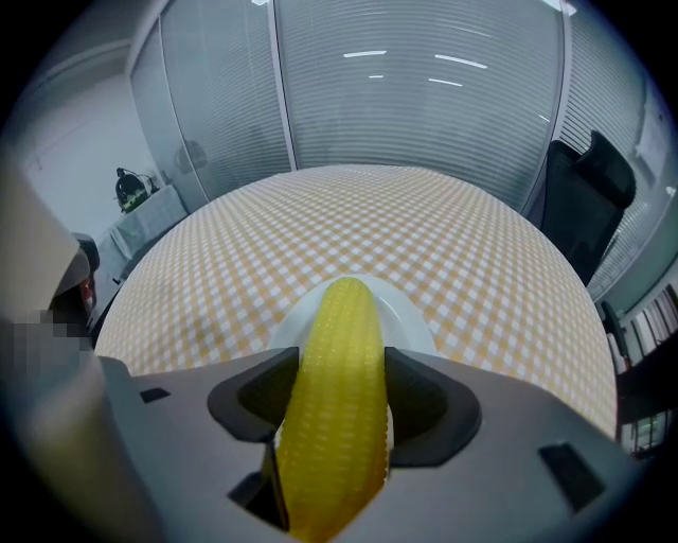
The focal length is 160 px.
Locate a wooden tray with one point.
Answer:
not found
